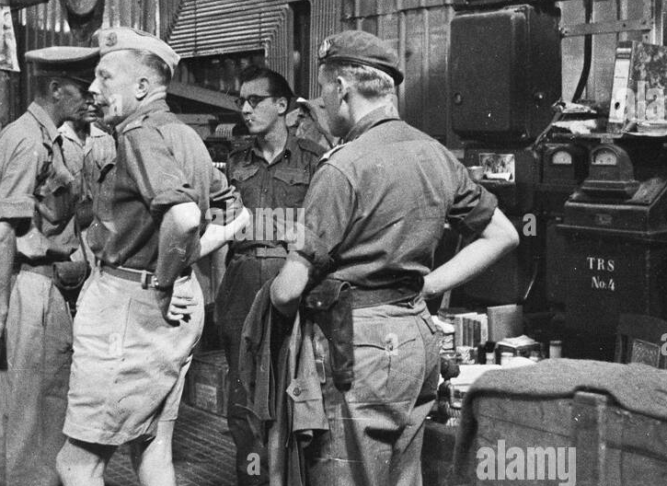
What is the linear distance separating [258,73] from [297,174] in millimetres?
530

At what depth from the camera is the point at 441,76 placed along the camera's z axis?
6.03m

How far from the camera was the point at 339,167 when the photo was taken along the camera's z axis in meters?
3.06

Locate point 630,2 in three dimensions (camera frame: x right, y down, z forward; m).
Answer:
(1.40, -1.14, 5.01)

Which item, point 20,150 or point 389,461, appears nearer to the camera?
point 389,461

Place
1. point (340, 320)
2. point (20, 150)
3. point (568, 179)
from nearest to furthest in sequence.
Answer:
1. point (340, 320)
2. point (20, 150)
3. point (568, 179)

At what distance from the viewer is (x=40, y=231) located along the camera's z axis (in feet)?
13.3

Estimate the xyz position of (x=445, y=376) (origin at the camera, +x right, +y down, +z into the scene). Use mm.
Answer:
(392, 471, 3636)

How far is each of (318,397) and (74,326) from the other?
1.07 meters

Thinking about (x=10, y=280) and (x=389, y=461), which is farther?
(x=10, y=280)

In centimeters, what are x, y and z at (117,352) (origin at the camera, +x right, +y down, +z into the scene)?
(-72, 36, 335)

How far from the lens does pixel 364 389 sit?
10.1ft

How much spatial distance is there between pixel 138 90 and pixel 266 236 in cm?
163

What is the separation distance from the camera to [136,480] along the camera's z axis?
5.19m

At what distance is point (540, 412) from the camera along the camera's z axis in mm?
2346

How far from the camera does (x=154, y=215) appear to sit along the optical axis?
3341 millimetres

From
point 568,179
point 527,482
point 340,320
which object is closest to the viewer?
point 527,482

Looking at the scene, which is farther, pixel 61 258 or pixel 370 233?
pixel 61 258

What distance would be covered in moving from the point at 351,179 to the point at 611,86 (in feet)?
8.20

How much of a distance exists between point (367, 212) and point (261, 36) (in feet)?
13.9

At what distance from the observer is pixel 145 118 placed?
11.3 feet

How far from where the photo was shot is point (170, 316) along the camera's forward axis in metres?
3.40

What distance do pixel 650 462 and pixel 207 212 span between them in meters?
1.96
